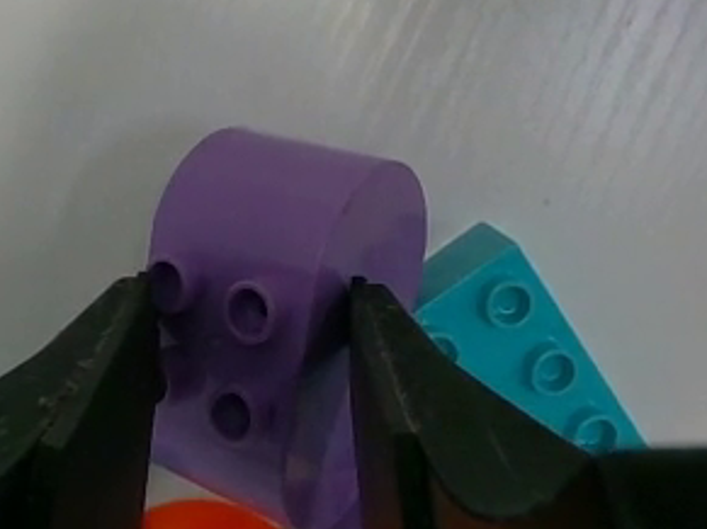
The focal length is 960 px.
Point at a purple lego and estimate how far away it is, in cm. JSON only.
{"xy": [268, 224], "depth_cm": 14.3}
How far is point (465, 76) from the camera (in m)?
0.18
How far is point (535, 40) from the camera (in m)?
0.19
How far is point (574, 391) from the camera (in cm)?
17.9
